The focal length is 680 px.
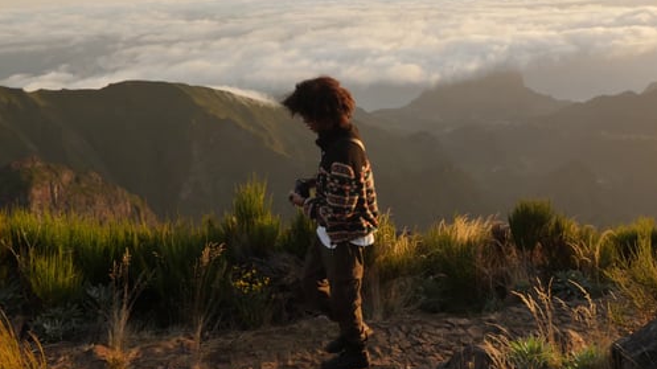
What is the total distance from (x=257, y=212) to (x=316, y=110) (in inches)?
112

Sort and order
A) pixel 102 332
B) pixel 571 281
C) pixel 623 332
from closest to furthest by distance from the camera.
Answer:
pixel 623 332
pixel 102 332
pixel 571 281

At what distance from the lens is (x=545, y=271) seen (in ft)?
25.4

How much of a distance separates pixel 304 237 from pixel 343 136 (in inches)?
107

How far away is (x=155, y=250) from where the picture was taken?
700 centimetres

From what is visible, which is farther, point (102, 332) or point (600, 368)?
point (102, 332)

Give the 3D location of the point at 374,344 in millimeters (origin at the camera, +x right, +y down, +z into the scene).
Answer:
(393, 1357, 5755)

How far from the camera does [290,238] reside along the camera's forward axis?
297 inches

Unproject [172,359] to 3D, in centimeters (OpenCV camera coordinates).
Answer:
(-120, 134, 529)

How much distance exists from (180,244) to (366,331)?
2.38 metres

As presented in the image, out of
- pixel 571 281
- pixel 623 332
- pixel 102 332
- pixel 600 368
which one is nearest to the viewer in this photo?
pixel 600 368

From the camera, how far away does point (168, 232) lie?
728 centimetres

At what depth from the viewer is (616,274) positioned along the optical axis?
17.7 feet

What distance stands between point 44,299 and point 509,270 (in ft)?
15.4

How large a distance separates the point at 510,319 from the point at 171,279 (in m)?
3.23

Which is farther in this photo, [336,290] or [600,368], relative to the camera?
[336,290]

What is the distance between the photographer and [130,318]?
6.35 metres

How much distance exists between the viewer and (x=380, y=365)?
5369 mm

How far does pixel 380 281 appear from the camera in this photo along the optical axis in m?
7.04

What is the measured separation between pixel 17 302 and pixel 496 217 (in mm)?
5569

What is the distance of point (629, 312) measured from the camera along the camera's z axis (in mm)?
5520

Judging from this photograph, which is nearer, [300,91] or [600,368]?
[600,368]

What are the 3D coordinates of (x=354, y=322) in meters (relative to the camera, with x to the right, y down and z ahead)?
(0.20, 1.04, 5.16)
